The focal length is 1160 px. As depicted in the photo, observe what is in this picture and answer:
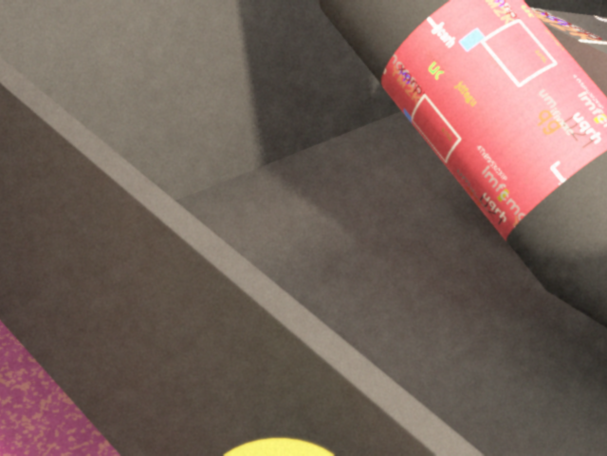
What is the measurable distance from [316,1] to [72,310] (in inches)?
7.94

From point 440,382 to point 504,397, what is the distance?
0.079 ft

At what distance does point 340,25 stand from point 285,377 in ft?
0.62

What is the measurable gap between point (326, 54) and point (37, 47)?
0.495ft

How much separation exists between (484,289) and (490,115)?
0.10 metres

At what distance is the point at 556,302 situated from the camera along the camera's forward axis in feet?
1.55

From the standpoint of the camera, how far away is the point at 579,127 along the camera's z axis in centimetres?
39.2

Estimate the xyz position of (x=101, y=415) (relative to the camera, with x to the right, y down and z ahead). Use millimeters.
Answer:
(-70, 65, 404)

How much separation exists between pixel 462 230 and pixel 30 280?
195 millimetres

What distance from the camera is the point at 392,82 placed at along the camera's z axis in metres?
0.42

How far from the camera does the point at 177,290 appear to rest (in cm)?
31.7

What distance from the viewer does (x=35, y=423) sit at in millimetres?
414

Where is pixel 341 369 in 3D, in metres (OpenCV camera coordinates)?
(0.009, 0.032, 0.264)

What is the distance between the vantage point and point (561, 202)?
1.276 feet

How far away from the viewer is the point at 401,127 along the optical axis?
58.2 centimetres

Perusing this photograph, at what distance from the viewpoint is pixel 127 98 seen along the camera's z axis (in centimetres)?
47.8

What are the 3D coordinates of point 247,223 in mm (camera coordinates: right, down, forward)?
(-25, -2, 511)

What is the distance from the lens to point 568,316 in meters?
0.46
